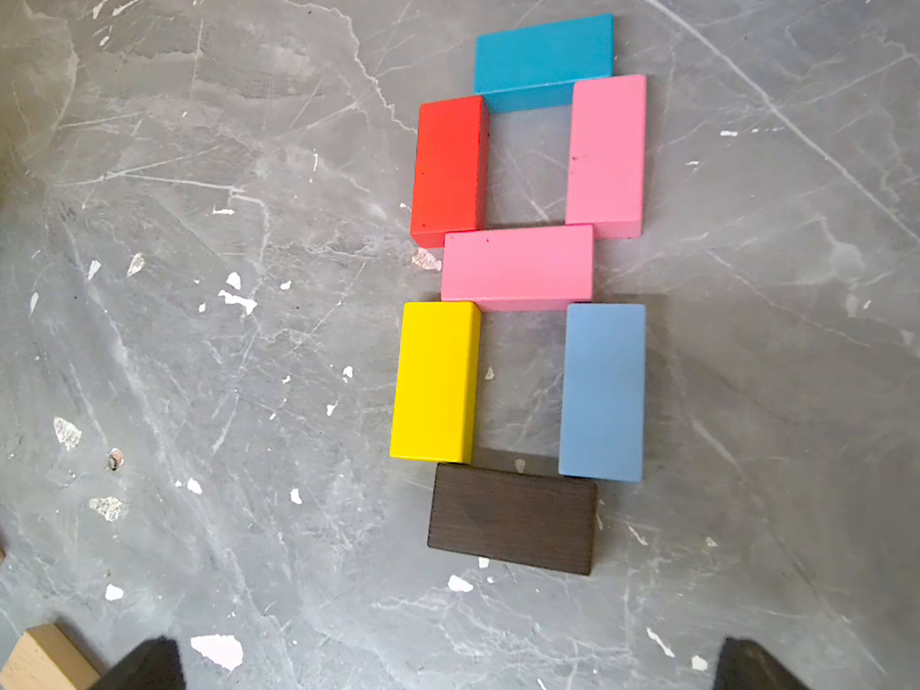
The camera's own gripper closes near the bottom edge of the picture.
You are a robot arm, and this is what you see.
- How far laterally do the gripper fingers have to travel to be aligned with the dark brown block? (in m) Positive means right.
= 0.026
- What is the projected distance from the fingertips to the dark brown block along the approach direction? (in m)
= 0.092
